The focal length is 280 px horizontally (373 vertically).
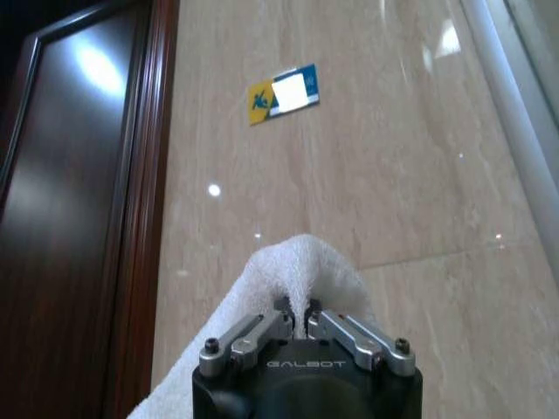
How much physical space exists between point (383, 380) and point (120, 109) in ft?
2.705

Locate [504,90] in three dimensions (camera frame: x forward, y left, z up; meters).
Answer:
(0.365, -0.285, 0.121)

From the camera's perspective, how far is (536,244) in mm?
318

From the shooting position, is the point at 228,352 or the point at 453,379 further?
the point at 453,379

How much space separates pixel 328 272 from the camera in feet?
0.674

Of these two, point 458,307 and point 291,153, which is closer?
point 458,307

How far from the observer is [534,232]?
322 millimetres

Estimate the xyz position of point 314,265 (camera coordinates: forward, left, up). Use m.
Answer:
(0.199, -0.022, -0.027)

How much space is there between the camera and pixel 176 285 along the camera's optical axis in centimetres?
43.2

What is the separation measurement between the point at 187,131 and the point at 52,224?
449 mm

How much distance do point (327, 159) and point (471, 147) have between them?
0.187 meters

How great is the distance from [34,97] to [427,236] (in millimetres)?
1122

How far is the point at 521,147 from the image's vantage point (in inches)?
13.44

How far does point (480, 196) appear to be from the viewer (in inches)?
13.69

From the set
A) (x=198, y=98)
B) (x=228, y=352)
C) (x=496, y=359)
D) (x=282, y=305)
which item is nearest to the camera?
(x=228, y=352)

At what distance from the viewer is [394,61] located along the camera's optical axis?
0.438 m

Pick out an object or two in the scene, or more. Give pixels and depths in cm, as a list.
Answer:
- blue-yellow sticker (282, 93): 48.0 cm

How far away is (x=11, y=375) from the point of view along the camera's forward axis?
59.6 centimetres
